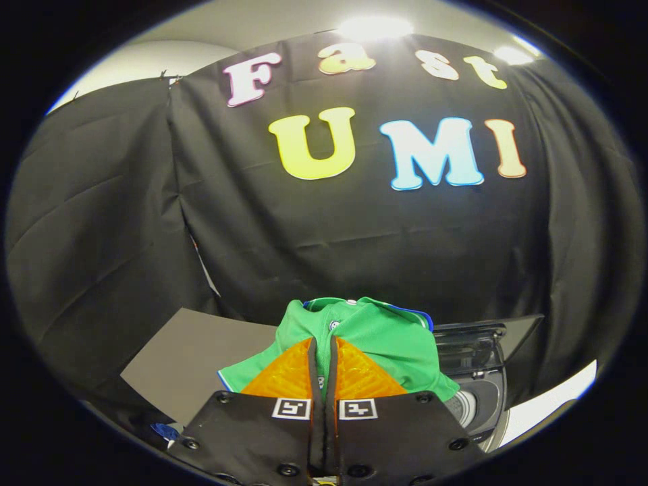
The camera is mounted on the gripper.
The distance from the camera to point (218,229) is 88.3 centimetres.
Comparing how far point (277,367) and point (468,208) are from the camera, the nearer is point (277,367).
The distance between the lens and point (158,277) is 71.8 centimetres.
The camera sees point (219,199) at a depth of 83.6 centimetres.
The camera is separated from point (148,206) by 68.1 centimetres.
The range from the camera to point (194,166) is 77.5 centimetres.
